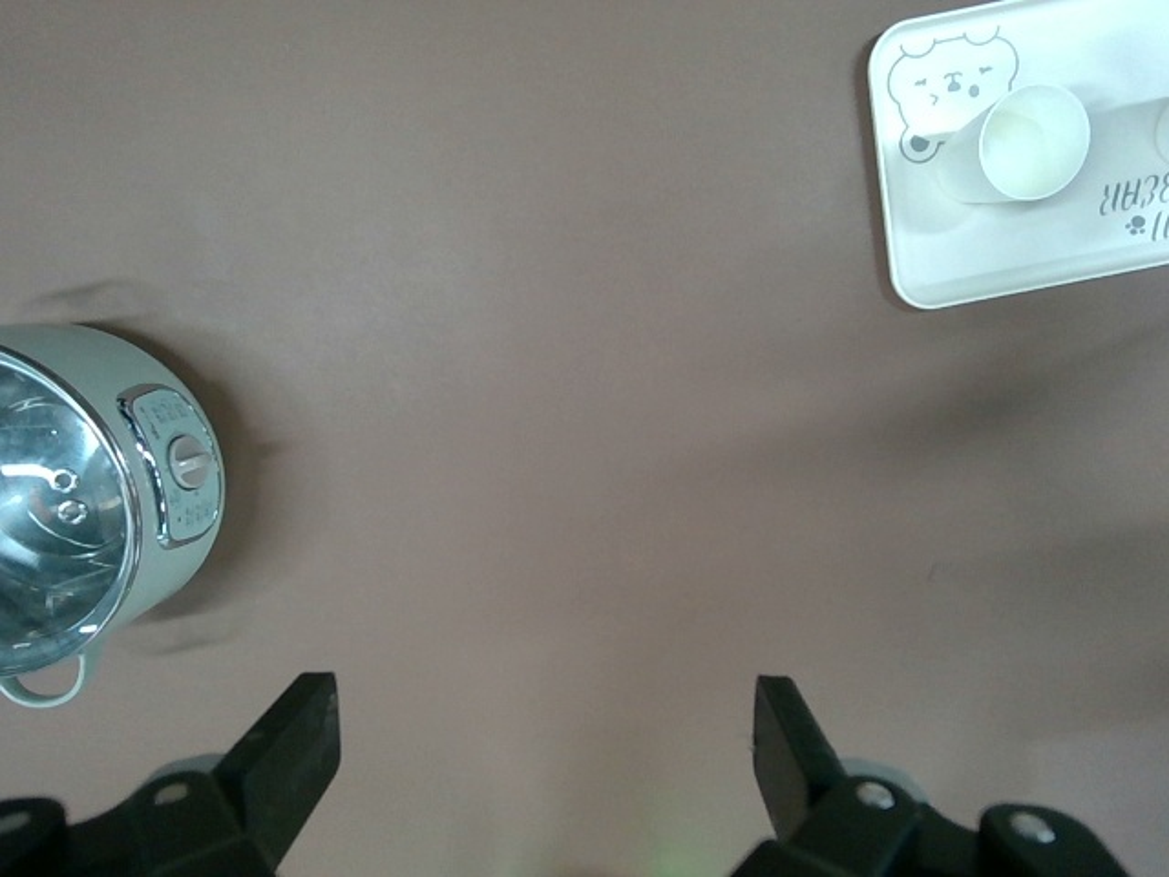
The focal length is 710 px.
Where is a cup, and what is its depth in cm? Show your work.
Position in the image: (1020, 150)
Endpoints: (985, 110), (1049, 196)
Span in pixels = √((1049 − 985)² + (196 − 110)²) = 107 px
Actual span ≈ 7.9 cm
Distance = focal length × actual span / span in pixels = 710 × 7.9 / 107 = 52.4 cm
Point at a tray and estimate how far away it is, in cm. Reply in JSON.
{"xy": [939, 68], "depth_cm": 55.2}
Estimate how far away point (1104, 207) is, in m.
0.574
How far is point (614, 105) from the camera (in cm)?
55.8
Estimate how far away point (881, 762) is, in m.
0.666
